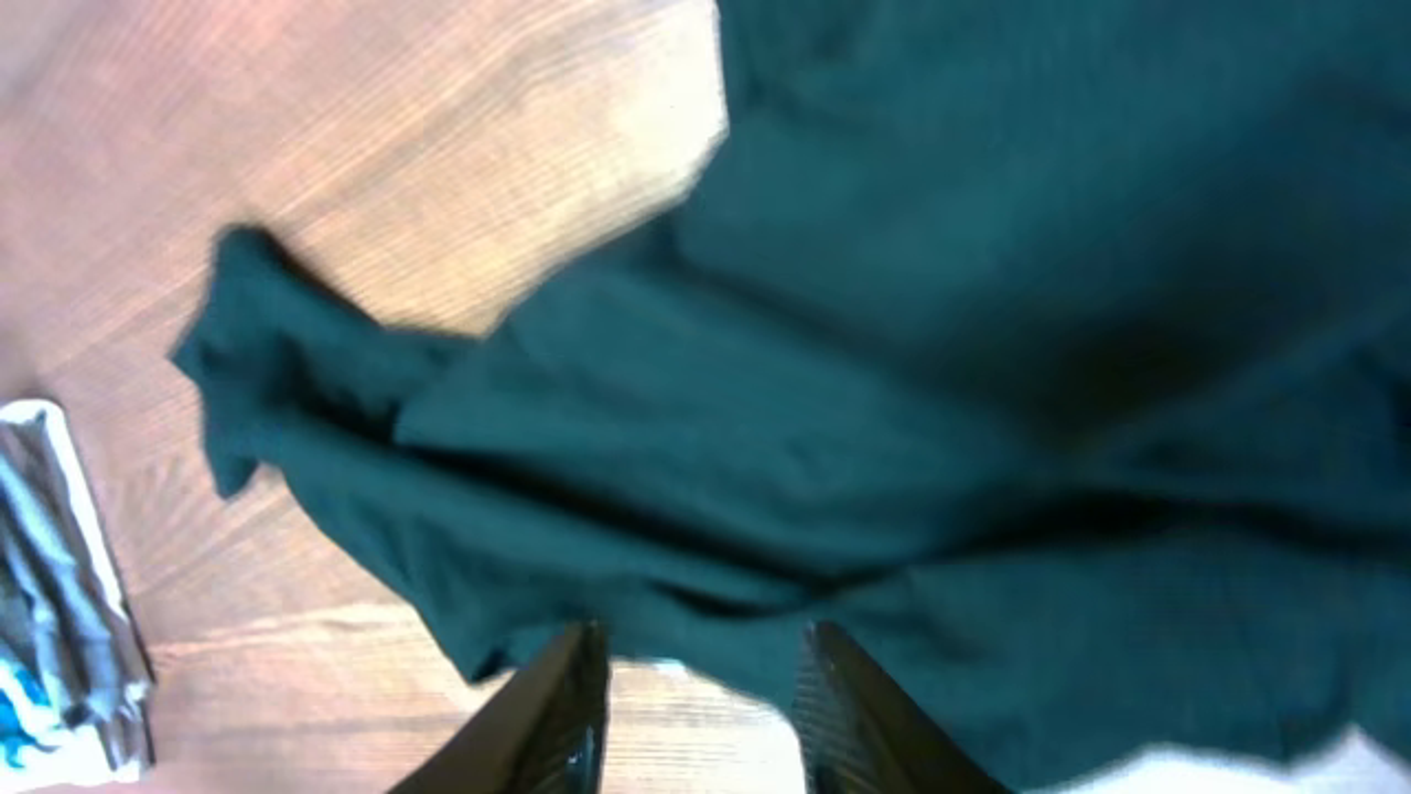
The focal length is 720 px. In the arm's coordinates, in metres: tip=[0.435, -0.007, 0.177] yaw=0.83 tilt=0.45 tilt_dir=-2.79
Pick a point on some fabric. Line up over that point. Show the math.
Fabric: pixel (962, 398)
Spot straight below the gripper: (886, 407)
Gap right in the image ≈ 0.023 m
Gap up in the image ≈ 0.005 m
Image right, in the arm's axes = (cos(yaw), sin(yaw)) = (cos(0.83), sin(0.83)) = (0.675, 0.738)
Image up, in the arm's axes = (-sin(yaw), cos(yaw)) = (-0.738, 0.675)
Move = gap right · image right + gap up · image up = 0.023 · (0.675, 0.738) + 0.005 · (-0.738, 0.675) = (0.012, 0.020) m
New position = tip + move = (0.435, -0.007) + (0.012, 0.020) = (0.447, 0.013) m
Length of the move = √(0.012² + 0.020²) = 0.023 m
Already lined up (within 0.02 m)? 0.023 ≥ 0.02, so no
